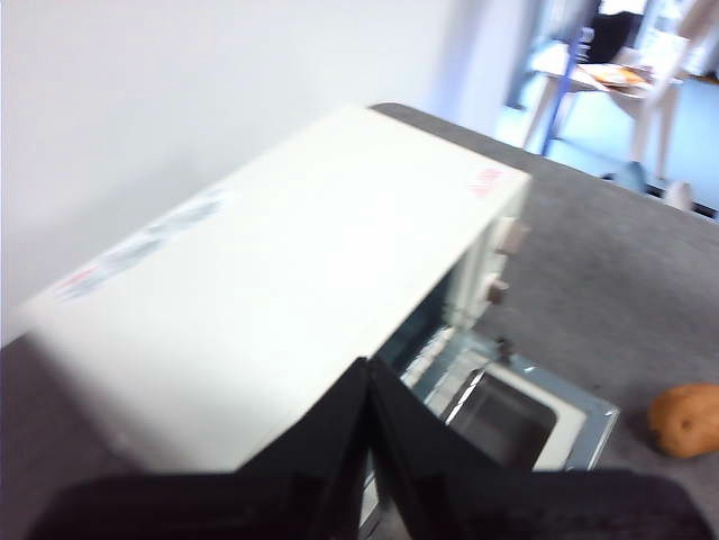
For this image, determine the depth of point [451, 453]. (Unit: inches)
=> 3.3 inches.
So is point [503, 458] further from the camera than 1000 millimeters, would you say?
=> No.
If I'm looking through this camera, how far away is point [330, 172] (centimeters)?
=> 43.9 centimeters.
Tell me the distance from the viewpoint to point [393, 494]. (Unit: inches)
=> 3.6 inches.
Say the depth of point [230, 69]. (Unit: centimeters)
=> 62.8 centimeters.
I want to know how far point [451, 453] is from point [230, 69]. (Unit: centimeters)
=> 63.8 centimeters.
